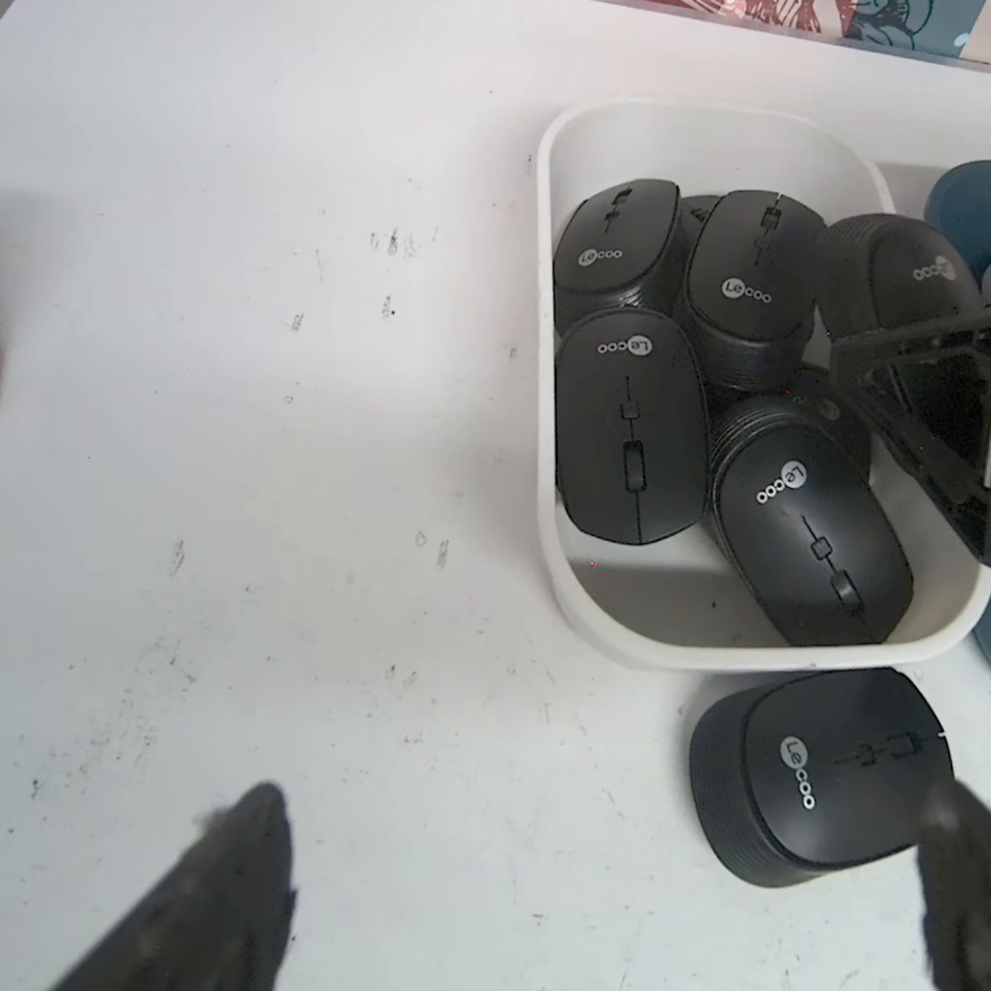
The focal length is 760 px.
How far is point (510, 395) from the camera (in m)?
0.34
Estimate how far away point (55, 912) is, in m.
0.23
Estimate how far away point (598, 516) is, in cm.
26.5
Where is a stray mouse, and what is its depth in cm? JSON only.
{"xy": [817, 777], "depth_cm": 25.2}
